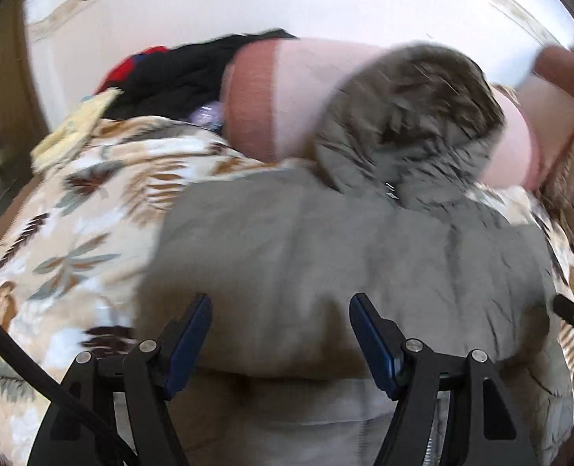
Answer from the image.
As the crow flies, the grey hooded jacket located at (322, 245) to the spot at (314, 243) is 0.007 m.
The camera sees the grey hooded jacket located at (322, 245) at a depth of 0.183 m.
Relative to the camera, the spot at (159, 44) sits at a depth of 0.466 m.
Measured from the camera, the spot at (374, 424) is 0.124 m away.
